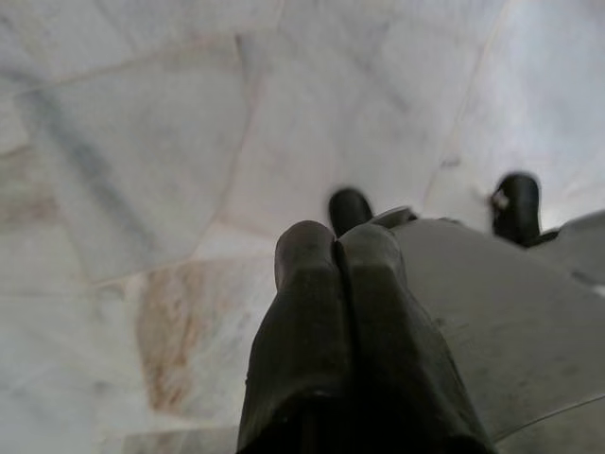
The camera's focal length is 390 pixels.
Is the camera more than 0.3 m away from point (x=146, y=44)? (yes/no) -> yes
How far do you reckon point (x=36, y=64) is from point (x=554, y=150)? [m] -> 0.84
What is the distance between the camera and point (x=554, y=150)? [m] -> 0.64
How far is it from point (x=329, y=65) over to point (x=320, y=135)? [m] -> 0.11
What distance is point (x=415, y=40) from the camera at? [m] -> 0.60
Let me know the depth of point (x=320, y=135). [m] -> 0.62
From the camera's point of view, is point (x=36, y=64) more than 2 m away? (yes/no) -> no
